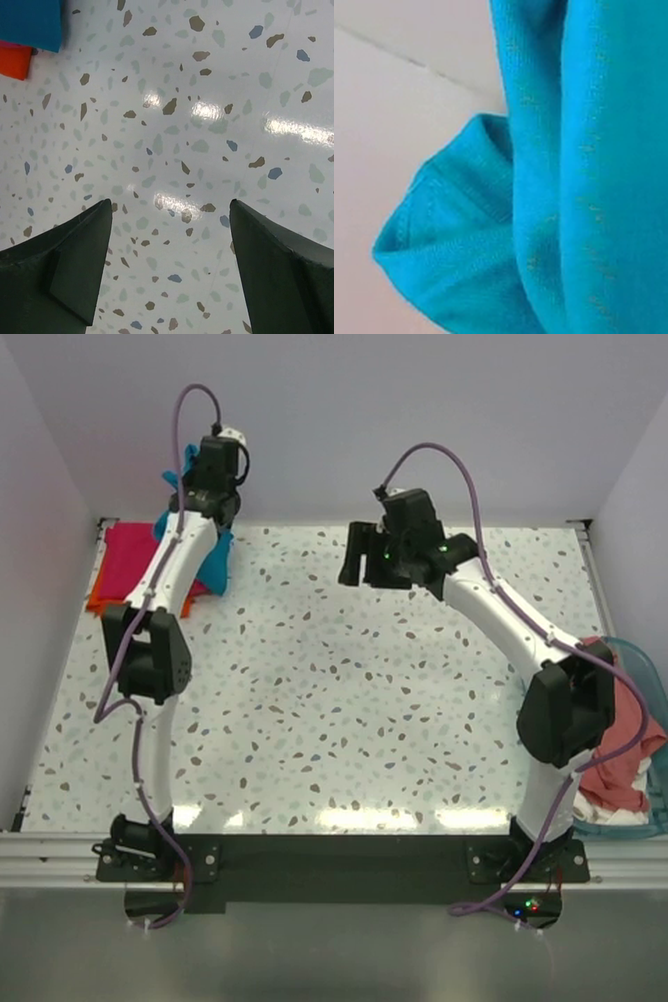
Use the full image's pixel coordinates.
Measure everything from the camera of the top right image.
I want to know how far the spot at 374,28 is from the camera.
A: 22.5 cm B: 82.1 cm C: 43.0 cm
C: 43.0 cm
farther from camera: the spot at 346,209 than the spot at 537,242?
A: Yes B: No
A: Yes
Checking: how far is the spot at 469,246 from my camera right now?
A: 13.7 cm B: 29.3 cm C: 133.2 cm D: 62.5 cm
A: 13.7 cm
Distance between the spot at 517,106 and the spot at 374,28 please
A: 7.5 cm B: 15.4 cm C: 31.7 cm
C: 31.7 cm
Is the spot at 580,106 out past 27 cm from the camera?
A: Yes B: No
B: No
